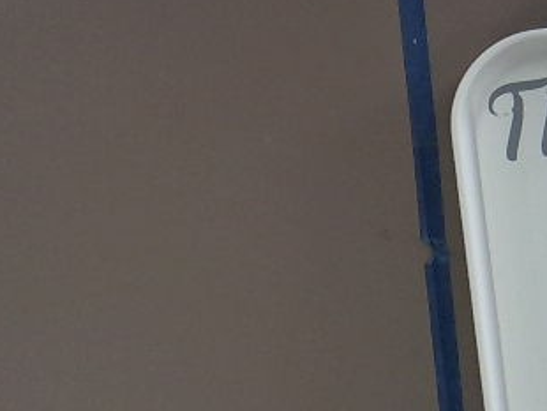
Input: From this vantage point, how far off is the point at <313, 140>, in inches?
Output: around 13.1 in
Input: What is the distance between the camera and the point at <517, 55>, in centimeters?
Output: around 32.0 cm
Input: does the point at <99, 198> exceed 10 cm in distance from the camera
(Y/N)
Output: Y
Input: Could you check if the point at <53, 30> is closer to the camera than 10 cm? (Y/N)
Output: N
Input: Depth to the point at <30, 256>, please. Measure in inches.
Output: around 13.4 in
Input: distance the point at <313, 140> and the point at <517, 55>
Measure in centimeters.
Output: around 8.6 cm
